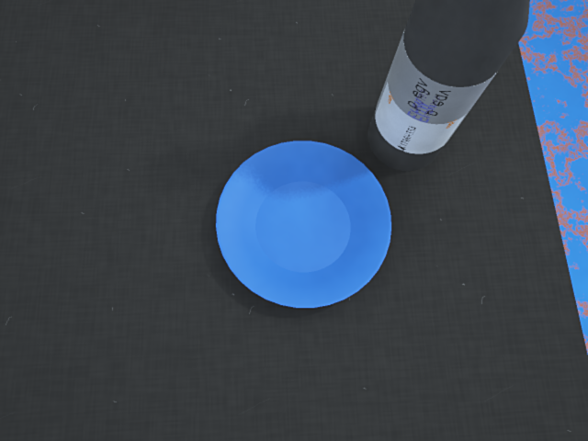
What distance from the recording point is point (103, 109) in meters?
0.511

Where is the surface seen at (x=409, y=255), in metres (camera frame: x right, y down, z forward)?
(0.109, 0.034, 0.475)

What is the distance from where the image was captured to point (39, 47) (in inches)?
20.91

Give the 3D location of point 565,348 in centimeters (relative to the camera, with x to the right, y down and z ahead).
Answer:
(24.6, 11.6, 45.4)

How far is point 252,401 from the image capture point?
1.411 ft

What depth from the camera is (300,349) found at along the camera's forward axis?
0.445m

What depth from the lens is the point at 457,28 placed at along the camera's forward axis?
316mm

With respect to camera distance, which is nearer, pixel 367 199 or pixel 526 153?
pixel 367 199

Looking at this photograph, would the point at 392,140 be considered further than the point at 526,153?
No

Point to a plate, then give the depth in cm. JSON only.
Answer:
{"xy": [303, 224], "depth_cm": 47.7}

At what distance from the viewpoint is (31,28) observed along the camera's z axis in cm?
53.8

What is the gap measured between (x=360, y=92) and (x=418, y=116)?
136 mm

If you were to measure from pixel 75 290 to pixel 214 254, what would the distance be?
128mm

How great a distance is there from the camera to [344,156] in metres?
0.482

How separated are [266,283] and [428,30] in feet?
0.798

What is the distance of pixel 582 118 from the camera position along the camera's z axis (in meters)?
1.521

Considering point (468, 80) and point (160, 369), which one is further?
point (160, 369)

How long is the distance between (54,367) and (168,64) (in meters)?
0.317
